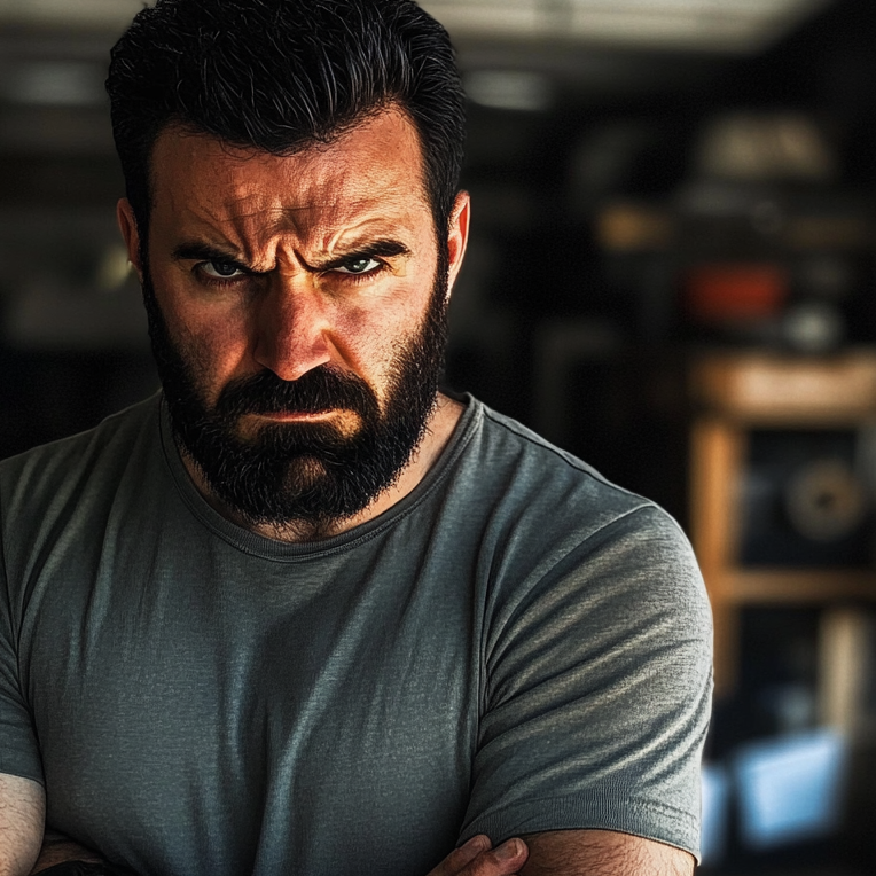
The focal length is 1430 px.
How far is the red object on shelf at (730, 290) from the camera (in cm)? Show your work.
Edges: (687, 293), (786, 293)
True size ≈ 29.3 cm
Size in the image = 786 − 687 = 99 px
Depth = focal length × true size / size in the image = 1430 × 29.3 / 99 = 423.2 cm
